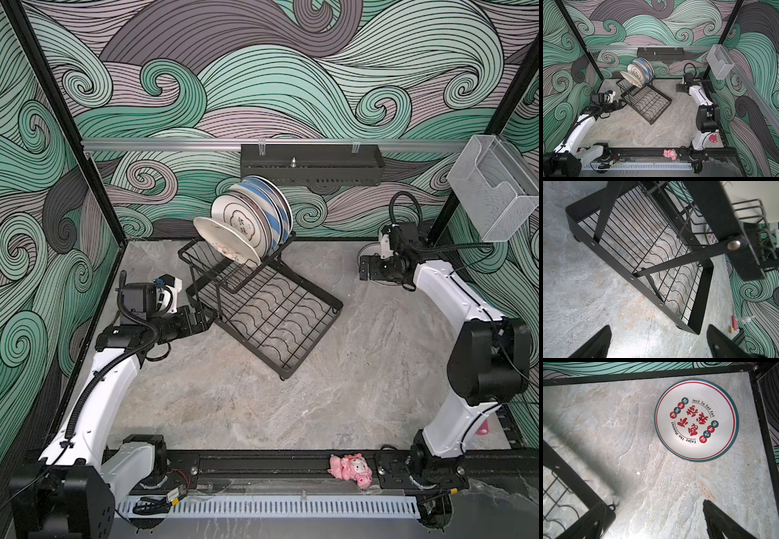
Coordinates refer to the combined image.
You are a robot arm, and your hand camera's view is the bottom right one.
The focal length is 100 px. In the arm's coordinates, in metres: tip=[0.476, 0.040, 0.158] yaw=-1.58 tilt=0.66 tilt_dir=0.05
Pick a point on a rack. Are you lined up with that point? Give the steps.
Rack: pixel (554, 460)
Spot straight below the gripper: (655, 483)
Gap right in the image ≈ -0.213 m
Gap up in the image ≈ 0.051 m
Image right, in the arm's axes = (cos(yaw), sin(yaw)) = (cos(-1.58), sin(-1.58)) = (-0.009, -1.000)
Image up, in the arm's axes = (-sin(yaw), cos(yaw)) = (1.000, -0.009)
Move = gap right × image right + gap up × image up = -0.213 × (-0.009, -1.000) + 0.051 × (1.000, -0.009) = (0.053, 0.213) m
New position = tip + move = (0.476, 0.040) + (0.053, 0.213) = (0.529, 0.253) m
Distance to move = √(0.053² + 0.213²) = 0.219 m
Lined up (within 0.02 m)? 0.219 ≥ 0.02, so no
